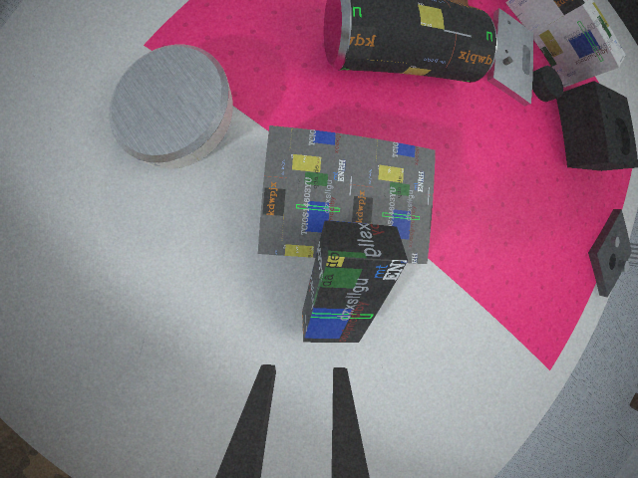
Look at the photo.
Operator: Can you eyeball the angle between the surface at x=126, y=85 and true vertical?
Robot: 89°
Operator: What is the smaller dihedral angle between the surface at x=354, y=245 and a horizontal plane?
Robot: 48°
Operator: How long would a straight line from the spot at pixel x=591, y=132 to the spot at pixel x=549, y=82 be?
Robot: 68 mm
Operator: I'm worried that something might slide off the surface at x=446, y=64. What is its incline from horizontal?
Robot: 70°
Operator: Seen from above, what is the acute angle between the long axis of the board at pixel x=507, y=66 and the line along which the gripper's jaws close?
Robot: 73°
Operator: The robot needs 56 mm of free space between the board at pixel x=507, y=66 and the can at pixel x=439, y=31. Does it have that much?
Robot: No
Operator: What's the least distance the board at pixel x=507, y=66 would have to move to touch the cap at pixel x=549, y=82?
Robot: 4 mm
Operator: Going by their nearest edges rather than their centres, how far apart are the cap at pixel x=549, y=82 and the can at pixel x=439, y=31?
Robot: 102 mm
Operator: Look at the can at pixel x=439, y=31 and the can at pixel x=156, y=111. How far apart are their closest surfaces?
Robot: 72 mm
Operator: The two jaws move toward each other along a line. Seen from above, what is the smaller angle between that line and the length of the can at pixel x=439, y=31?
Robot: 5°
